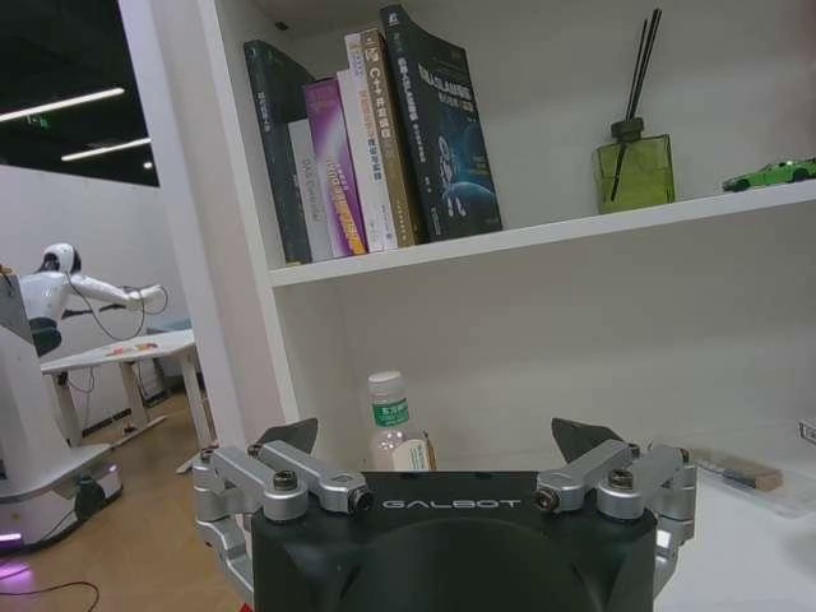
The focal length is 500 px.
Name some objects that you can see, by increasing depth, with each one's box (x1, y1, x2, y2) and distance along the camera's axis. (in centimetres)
- white desk: [655, 423, 816, 612]; 48.2 cm
- green toy car: [723, 158, 816, 193]; 50.4 cm
- book: [346, 29, 422, 246]; 53.6 cm
- book: [337, 70, 397, 252]; 57.2 cm
- clear plastic bottle: [368, 371, 433, 472]; 57.5 cm
- book: [303, 78, 367, 258]; 58.4 cm
- book: [244, 40, 314, 264]; 58.6 cm
- book: [381, 5, 502, 241]; 59.9 cm
- book: [288, 119, 333, 261]; 60.3 cm
- green glass diffuser bottle: [594, 117, 676, 214]; 67.0 cm
- white desk: [41, 330, 213, 449]; 317.2 cm

